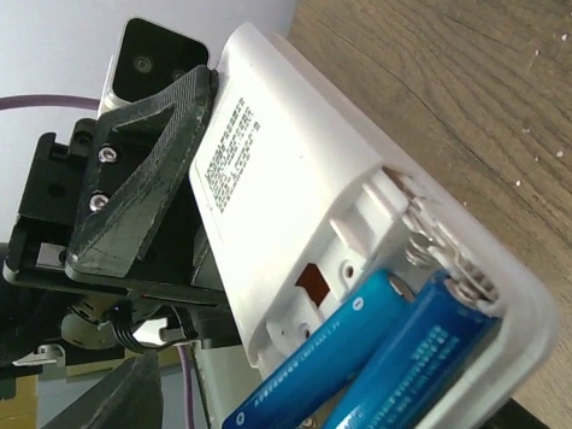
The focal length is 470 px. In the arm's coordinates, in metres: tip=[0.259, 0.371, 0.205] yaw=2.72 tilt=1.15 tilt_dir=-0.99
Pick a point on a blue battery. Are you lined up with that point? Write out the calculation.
Blue battery: at (416, 362)
Going straight down, the gripper lands at: (316, 384)
Error right in the image ≈ 0.035 m
Error up in the image ≈ 0.011 m
Image right, in the arm's axes = (cos(yaw), sin(yaw)) = (cos(2.72), sin(2.72)) = (-0.912, 0.409)
Image up, in the arm's axes = (-sin(yaw), cos(yaw)) = (-0.409, -0.912)
Move = error right · image right + error up · image up = 0.035 · (-0.912, 0.409) + 0.011 · (-0.409, -0.912) = (-0.036, 0.004) m
New position = tip + move = (0.259, 0.371) + (-0.036, 0.004) = (0.223, 0.375) m
Length of the move = √((-0.036)² + 0.004²) = 0.036 m
Lined up (within 0.02 m)? 0.036 ≥ 0.02, so no
